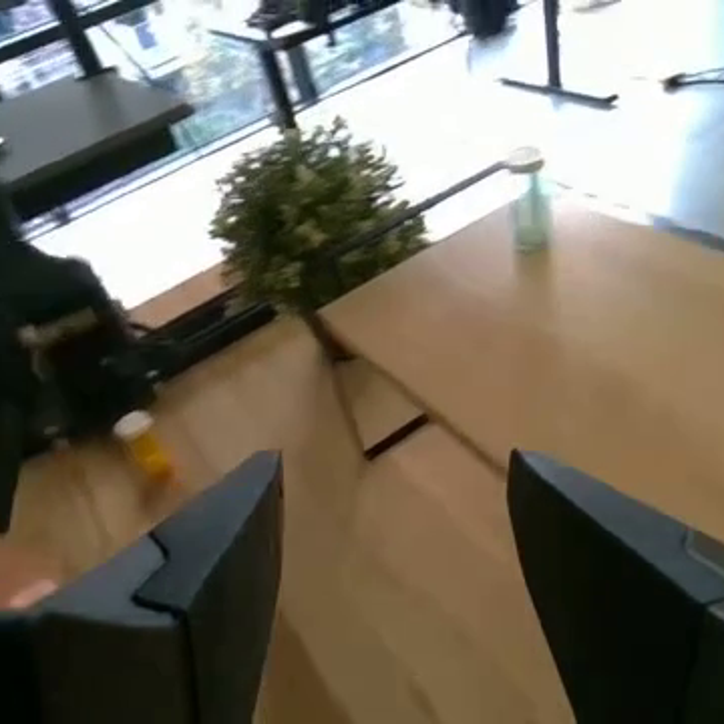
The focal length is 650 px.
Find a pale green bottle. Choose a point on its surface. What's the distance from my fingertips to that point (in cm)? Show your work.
Where the fingertips would meet: at (407, 474), depth ≈ 10.9 cm
Pale green bottle: at (525, 163), depth ≈ 39.3 cm
Forward = object depth − fingertip depth = 39.3 − 10.9 = 28.4 cm
Right of the fingertips ≈ 9.9 cm
Down from the fingertips ≈ -13.8 cm
Straight-line distance = √(forward² + right² + down²) = √(28.4² + 9.9² + (-13.8)²) = 33.1 cm
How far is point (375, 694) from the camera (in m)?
0.385
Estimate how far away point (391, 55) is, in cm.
354.9
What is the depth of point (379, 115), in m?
3.465
